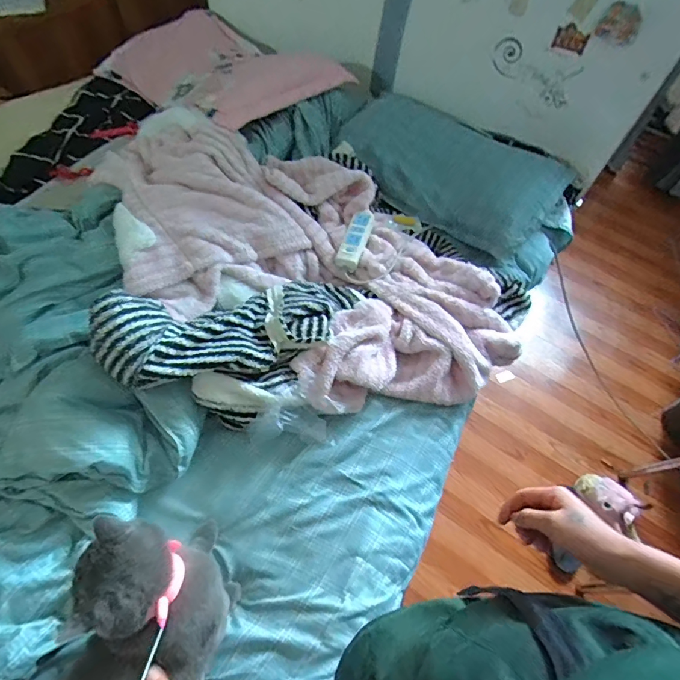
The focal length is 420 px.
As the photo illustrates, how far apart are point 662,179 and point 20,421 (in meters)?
2.52

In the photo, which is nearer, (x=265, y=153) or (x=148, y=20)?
(x=265, y=153)

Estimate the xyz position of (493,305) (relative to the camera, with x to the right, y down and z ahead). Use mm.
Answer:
(362, -81, 997)

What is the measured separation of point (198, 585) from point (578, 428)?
1.35m

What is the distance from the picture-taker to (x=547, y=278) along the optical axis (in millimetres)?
1721

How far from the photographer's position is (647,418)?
1474 mm

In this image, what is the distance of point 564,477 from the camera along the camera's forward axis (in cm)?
136.5

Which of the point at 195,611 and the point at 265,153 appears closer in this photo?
the point at 195,611

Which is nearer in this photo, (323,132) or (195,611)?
(195,611)

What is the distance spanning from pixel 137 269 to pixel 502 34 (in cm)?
104.3

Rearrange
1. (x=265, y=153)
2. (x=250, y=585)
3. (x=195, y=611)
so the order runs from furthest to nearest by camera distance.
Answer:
(x=265, y=153)
(x=250, y=585)
(x=195, y=611)

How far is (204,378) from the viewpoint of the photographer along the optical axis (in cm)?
75.2

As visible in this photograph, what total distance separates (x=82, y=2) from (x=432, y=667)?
1845 mm

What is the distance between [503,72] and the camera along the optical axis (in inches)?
44.26

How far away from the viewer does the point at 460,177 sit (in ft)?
3.48

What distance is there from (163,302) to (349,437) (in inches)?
17.54

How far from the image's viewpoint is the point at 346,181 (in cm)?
102.9

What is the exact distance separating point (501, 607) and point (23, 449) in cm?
71.4

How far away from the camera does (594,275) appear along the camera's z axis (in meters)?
1.73

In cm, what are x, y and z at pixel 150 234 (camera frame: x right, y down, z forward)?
(-37.2, -20.7, 83.3)

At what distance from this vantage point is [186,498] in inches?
29.71

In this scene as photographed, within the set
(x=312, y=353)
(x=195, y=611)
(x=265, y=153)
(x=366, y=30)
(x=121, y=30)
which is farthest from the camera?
(x=121, y=30)

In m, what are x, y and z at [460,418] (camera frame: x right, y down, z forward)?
(0.251, 0.164, 0.886)
